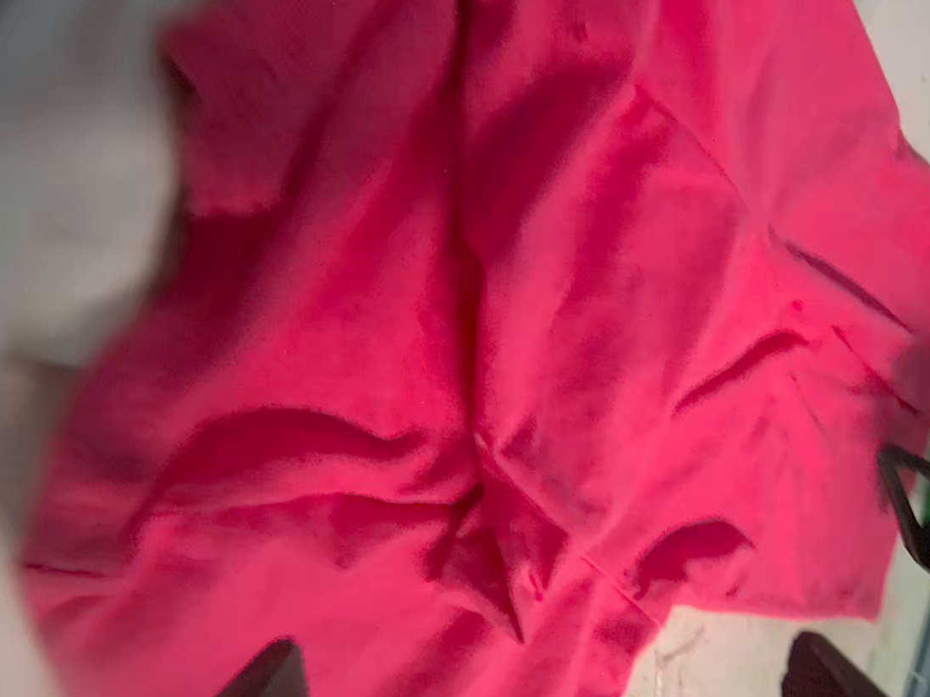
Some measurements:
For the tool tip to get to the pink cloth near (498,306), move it 0.9 centimeters left, 2.9 centimeters up and 6.8 centimeters forward.
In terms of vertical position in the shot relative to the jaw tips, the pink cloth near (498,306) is further up.
